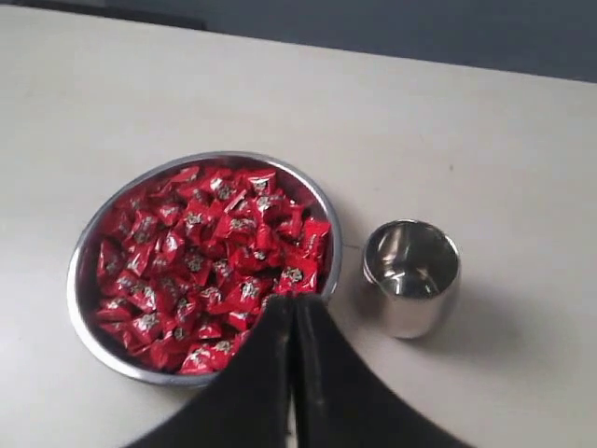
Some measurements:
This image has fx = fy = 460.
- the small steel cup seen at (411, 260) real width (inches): 2.5
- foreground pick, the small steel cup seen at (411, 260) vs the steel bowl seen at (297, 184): small steel cup
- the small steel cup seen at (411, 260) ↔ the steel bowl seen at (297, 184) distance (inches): 5.2
